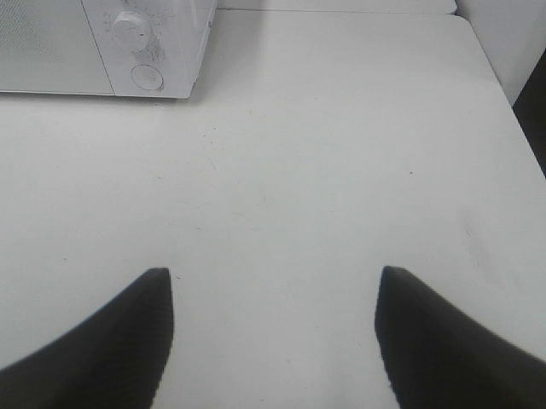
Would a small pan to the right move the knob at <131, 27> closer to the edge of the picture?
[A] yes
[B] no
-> A
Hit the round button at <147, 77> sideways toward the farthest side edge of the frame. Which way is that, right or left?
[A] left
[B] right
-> B
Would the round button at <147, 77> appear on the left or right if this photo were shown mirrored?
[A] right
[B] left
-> A
